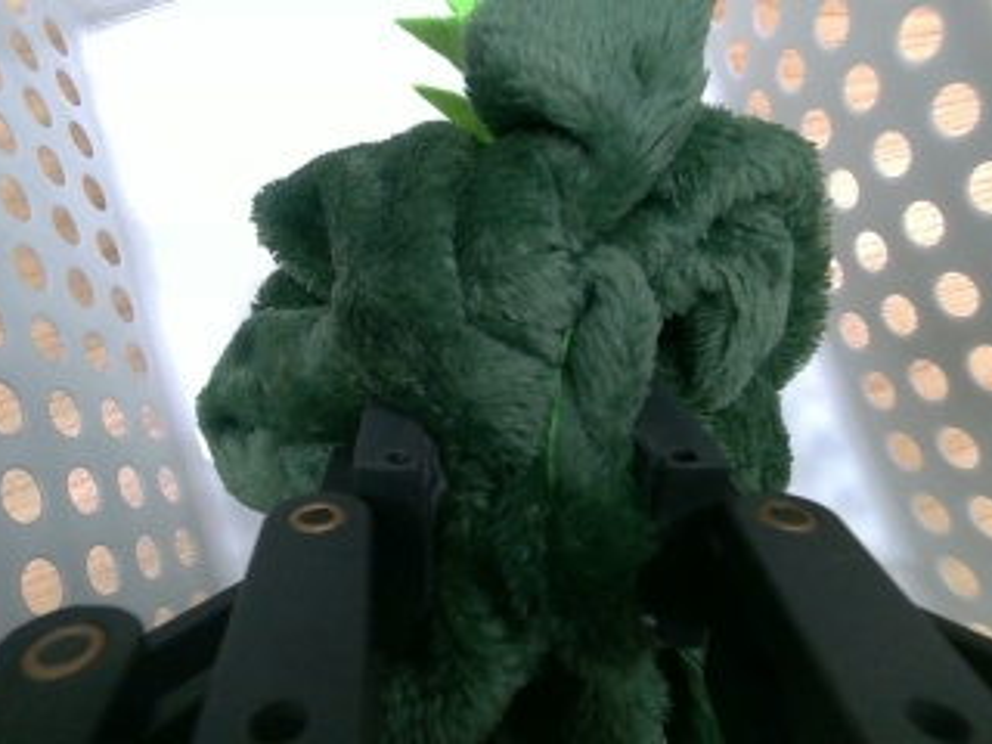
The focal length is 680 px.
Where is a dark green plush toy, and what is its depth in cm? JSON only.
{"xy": [556, 261], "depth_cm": 7.5}
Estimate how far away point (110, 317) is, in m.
0.147
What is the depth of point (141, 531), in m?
0.133
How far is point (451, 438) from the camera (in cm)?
7.8
